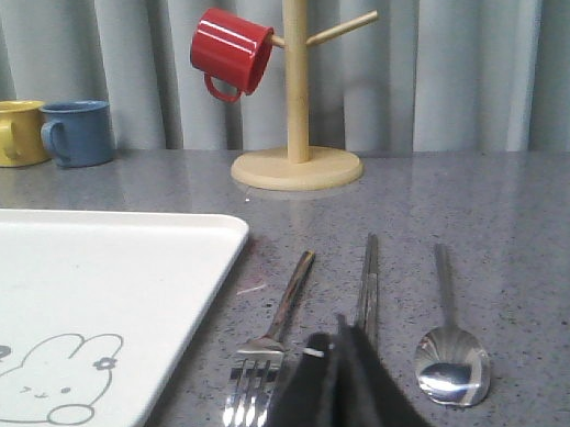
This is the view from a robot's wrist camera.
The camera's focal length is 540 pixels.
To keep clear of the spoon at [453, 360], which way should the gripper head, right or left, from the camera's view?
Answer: Left
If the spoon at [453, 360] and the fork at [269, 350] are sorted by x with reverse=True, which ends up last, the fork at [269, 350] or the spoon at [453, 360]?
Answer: The fork
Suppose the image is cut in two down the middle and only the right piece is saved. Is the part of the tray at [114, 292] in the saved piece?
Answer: No
